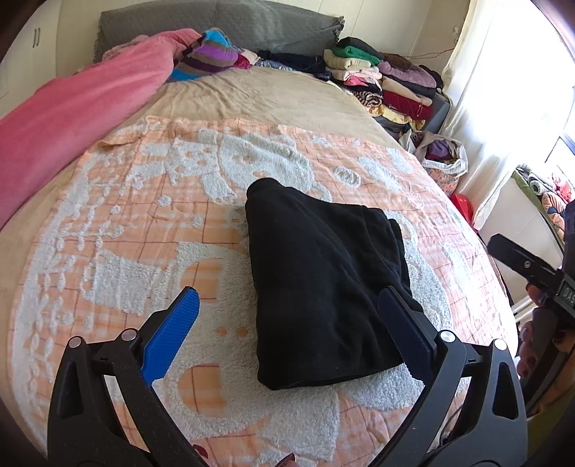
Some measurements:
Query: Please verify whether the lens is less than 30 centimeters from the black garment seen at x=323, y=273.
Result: Yes
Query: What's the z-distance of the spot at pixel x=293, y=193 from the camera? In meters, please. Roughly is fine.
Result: About 0.29 meters
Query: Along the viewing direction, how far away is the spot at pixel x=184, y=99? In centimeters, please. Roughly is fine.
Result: About 59 centimeters
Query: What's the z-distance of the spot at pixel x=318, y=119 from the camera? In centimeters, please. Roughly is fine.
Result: About 68 centimeters
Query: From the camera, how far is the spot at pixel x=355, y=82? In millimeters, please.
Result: About 1239 millimeters
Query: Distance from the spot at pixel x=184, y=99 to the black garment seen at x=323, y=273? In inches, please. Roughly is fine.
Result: About 28 inches
